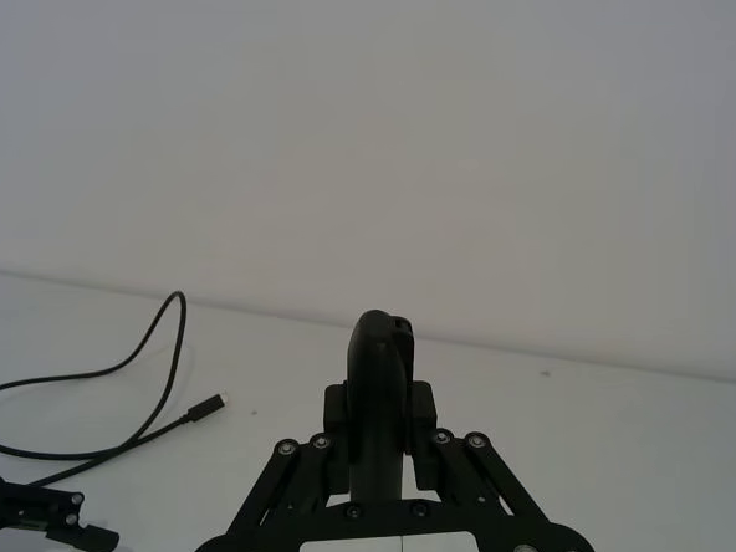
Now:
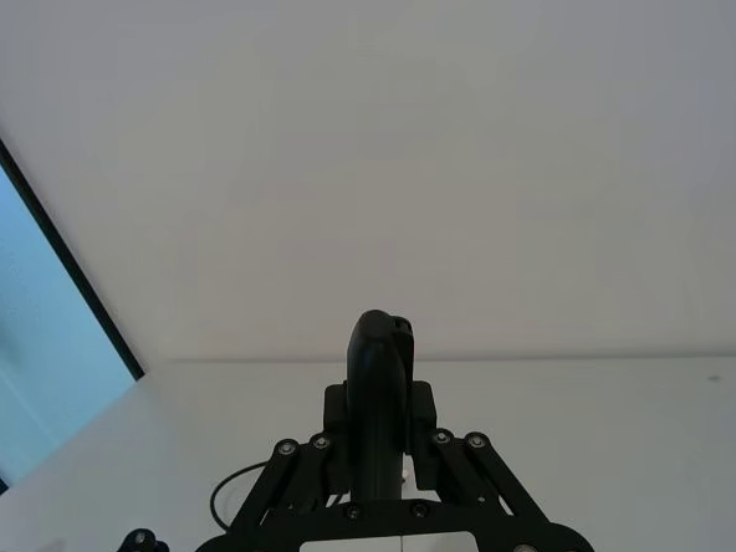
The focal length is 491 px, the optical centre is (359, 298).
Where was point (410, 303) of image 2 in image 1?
[272, 245]
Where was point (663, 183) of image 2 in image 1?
[542, 174]
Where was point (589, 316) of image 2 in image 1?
[446, 296]
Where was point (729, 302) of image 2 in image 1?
[567, 306]
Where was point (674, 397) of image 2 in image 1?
[506, 382]
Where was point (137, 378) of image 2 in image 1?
out of view
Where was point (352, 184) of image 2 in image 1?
[242, 90]
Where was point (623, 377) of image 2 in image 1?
[465, 359]
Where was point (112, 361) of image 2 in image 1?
out of view
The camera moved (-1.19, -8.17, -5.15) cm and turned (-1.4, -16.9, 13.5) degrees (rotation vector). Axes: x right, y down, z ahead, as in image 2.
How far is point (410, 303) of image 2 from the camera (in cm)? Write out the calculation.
Same point in image 1: (272, 245)
Lens distortion: small
Corrected for the turn = (272, 245) rotated by (1.4, 16.9, -13.5) degrees = (405, 238)
Parallax in y = 238 - 303 = -65 px
Pixels from centre = 238 - 298 = -60 px
Depth = (focal length · move down - pixels from centre · move ahead) / parallax = (491 · (-8.17) - (-60) · (-5.15)) / (-65) = (-4011.47 - 309) / (-65) = -4320.47 / (-65) = 66.5 cm
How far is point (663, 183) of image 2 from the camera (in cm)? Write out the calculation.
Same point in image 1: (542, 174)
Lens distortion: small
Corrected for the turn = (542, 174) rotated by (1.4, 16.9, -13.5) degrees = (689, 74)
Parallax in y = 74 - 183 = -109 px
Pixels from centre = 74 - 298 = -224 px
Depth = (focal length · move down - pixels from centre · move ahead) / parallax = (491 · (-8.17) - (-224) · (-5.15)) / (-109) = (-4011.47 - 1153.6) / (-109) = -5165.07 / (-109) = 47.4 cm
